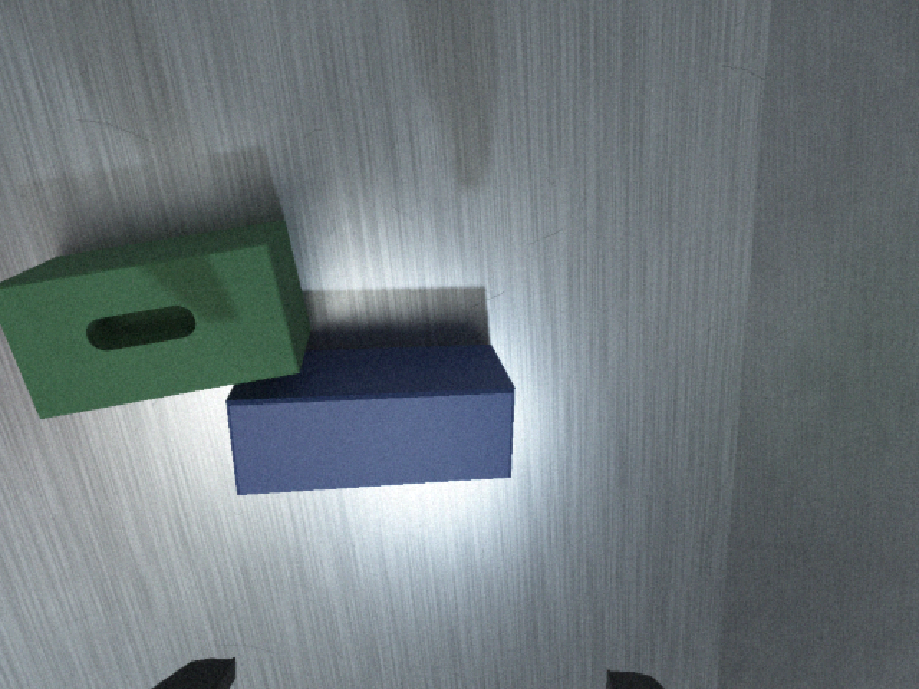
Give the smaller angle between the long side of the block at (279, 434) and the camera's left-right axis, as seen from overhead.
About 1°
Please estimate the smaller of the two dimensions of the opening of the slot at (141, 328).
About 1.0cm
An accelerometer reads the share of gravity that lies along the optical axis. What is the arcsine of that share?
About 69°
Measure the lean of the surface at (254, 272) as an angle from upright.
About 90°
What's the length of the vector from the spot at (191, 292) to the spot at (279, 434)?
About 4.9cm
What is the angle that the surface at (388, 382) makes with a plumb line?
About 0°
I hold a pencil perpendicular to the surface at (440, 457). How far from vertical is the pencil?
About 0°
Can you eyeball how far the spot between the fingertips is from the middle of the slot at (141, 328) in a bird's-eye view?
About 8.1cm
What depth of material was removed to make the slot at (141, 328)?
About 1.4cm
